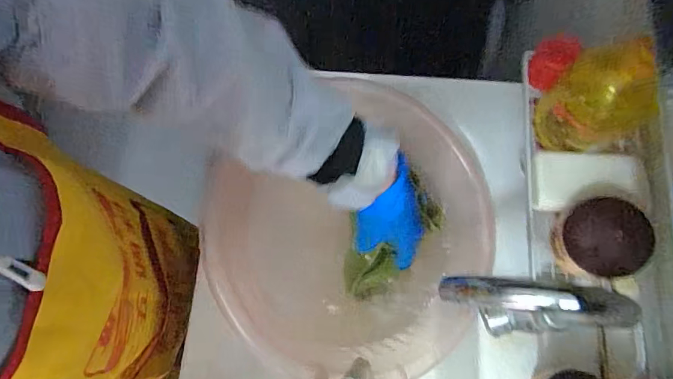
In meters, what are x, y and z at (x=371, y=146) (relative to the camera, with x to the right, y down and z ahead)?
(0.029, -0.036, 0.350)

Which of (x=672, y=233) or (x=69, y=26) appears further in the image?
(x=672, y=233)

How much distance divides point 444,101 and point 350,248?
0.800 feet

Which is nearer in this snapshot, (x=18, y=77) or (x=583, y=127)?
(x=18, y=77)

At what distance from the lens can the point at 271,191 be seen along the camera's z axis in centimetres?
54.7

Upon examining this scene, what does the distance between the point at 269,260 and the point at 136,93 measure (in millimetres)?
348

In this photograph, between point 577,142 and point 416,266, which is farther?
point 416,266

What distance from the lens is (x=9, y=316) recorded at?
0.636 feet

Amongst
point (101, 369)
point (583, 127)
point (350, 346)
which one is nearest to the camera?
point (101, 369)

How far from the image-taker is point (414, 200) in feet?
1.84

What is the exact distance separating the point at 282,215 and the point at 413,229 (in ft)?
0.58

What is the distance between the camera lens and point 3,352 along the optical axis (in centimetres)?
19.0

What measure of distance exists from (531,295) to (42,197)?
0.978 ft

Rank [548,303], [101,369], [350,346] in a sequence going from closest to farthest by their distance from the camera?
[548,303], [101,369], [350,346]

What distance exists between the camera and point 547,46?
0.46 m

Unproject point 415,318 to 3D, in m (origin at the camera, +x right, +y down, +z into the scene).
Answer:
(0.102, 0.167, 0.545)

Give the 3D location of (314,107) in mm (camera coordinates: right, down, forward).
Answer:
(-16, -60, 313)

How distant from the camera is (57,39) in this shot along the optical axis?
0.21m

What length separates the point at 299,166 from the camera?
34.0cm

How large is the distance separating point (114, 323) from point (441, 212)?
15.71 inches

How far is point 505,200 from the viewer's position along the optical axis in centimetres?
53.6

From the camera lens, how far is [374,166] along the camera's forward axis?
0.36 m

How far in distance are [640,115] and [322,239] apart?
368 millimetres
